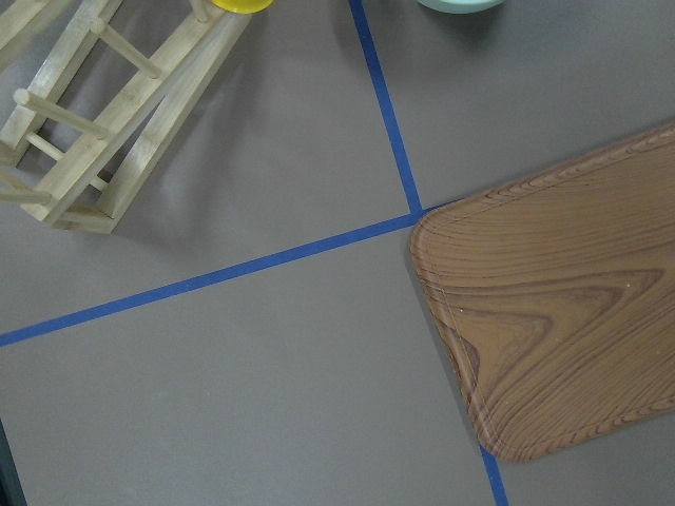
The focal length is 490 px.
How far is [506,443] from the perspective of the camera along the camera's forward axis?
0.39 meters

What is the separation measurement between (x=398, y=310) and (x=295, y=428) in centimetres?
13.2

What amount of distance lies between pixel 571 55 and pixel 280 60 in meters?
0.24

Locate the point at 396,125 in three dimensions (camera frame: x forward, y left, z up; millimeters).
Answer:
(405, -48, 107)

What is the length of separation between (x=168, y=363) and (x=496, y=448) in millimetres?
280

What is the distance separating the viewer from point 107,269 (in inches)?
16.49

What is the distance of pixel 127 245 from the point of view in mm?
418

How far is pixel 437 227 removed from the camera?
1.286 feet

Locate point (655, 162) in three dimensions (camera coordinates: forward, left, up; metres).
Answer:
(0.383, -0.249, 0.073)

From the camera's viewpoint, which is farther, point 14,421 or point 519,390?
point 14,421

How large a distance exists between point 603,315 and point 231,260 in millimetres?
304

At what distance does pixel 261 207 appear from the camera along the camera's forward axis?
412mm

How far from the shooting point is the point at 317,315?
411mm

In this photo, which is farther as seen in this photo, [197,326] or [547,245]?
[197,326]

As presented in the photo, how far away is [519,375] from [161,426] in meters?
0.30

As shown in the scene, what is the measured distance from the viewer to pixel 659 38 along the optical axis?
39.3 cm

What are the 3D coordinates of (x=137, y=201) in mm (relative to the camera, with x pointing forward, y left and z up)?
(417, 170, 46)

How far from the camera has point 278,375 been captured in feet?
1.36

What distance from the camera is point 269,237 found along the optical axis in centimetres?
41.2

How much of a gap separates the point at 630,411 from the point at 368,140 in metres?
0.30
